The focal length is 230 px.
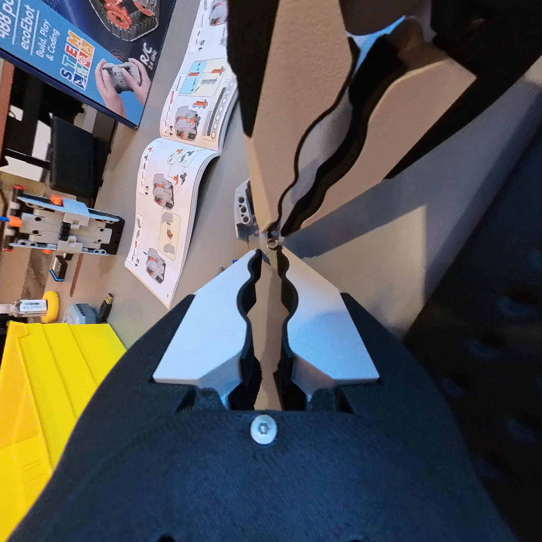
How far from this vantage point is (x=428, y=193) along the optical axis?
13.2 cm

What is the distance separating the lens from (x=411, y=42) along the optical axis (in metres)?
0.076

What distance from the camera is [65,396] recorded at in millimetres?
217

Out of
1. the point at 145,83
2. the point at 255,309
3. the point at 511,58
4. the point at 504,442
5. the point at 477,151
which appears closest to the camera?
the point at 511,58

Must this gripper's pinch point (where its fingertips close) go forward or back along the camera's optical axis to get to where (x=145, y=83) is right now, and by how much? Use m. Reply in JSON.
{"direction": "forward", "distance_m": 0.164}

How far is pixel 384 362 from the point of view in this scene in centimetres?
6.8

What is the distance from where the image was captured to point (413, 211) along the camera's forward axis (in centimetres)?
13.6

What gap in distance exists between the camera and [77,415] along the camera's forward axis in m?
0.206

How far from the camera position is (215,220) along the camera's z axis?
0.232 meters

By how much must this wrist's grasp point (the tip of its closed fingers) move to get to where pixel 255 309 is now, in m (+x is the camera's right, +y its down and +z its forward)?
(-0.013, 0.047, 0.044)

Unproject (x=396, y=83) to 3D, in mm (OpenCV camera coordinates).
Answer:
(40, -60, 73)

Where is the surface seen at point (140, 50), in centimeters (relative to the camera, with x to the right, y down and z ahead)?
(-17.1, -28.8, 29.7)

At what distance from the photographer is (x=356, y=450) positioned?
0.047 m

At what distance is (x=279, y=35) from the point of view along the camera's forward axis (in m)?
0.063

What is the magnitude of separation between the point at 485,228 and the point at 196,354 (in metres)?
0.137

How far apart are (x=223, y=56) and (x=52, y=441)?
38.1 cm

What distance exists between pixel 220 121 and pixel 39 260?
4.562 metres

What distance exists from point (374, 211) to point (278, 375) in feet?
0.453

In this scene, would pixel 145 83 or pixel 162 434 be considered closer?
pixel 162 434

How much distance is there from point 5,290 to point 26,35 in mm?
6738

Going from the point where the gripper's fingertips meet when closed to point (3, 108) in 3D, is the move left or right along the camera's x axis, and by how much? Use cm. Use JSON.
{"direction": "left", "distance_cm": 118.7}

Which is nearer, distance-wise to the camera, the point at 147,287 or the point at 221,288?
the point at 221,288

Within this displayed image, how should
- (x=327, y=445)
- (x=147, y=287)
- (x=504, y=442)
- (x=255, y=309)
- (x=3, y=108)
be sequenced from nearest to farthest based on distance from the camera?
(x=327, y=445) → (x=504, y=442) → (x=255, y=309) → (x=147, y=287) → (x=3, y=108)

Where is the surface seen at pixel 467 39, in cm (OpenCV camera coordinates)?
(5.6, -6.6, 6.5)

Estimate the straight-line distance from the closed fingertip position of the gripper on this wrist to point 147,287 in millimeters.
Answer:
218

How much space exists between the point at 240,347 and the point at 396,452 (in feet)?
0.152

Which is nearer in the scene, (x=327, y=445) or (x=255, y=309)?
(x=327, y=445)
